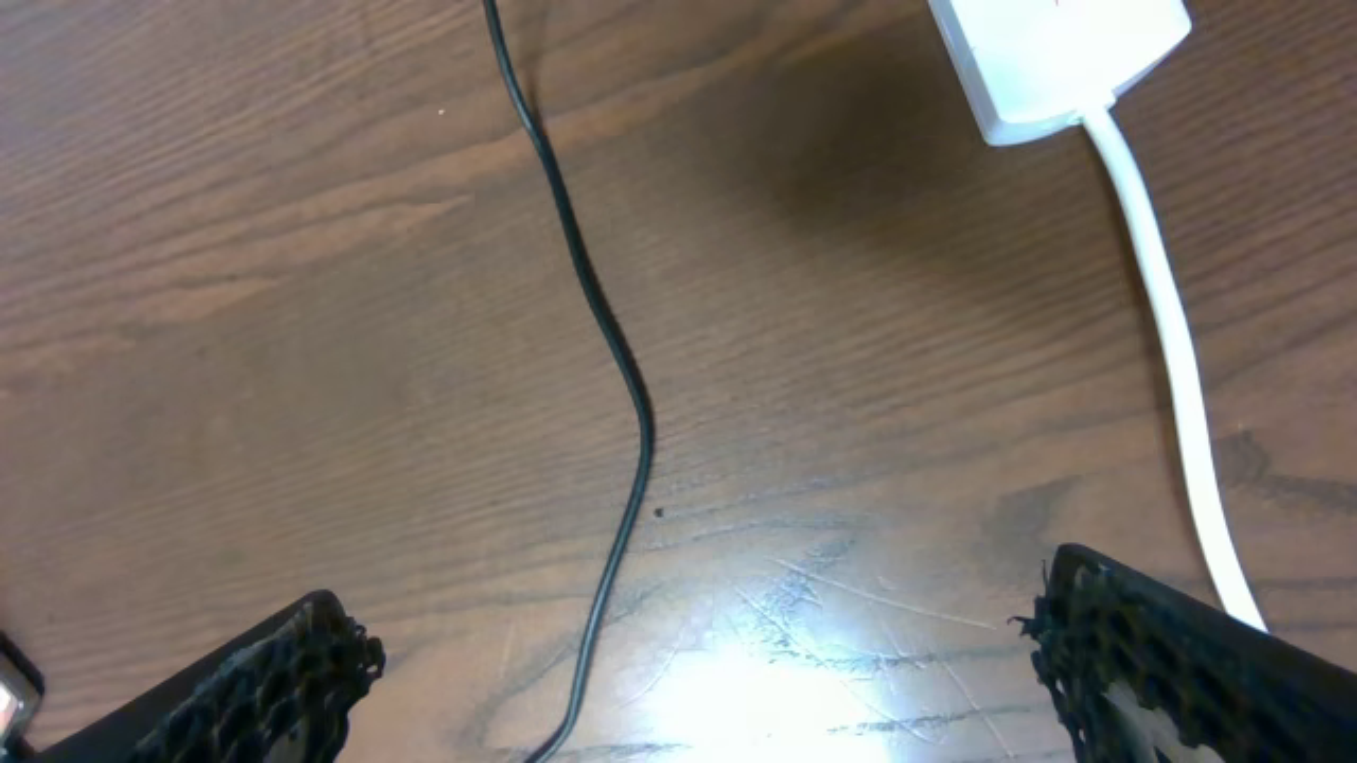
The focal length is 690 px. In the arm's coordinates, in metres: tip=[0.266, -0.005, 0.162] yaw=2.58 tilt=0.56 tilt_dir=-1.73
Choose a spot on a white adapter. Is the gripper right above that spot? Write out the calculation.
White adapter: pixel (1052, 56)
Going straight down, the gripper lands at: (783, 507)
Error right in the picture ≈ 0.090 m
Error up in the picture ≈ 0.148 m
Picture right, in the arm's axes = (cos(yaw), sin(yaw)) = (cos(2.58), sin(2.58)) = (-0.846, 0.533)
Picture up, in the arm's axes = (-sin(yaw), cos(yaw)) = (-0.533, -0.846)
Move = error right · picture right + error up · picture up = 0.090 · (-0.846, 0.533) + 0.148 · (-0.533, -0.846) = (-0.155, -0.077) m
Goal = tip + move = (0.266, -0.005) + (-0.155, -0.077) = (0.111, -0.082) m
Distance to move = √((-0.155)² + (-0.077)²) = 0.173 m
Lined up (within 0.02 m)? 0.173 ≥ 0.02, so no
